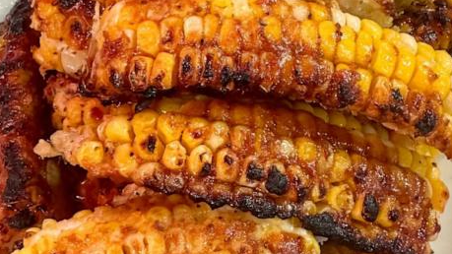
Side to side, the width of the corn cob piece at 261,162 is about 3 centimetres.
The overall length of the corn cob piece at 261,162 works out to 10 centimetres.
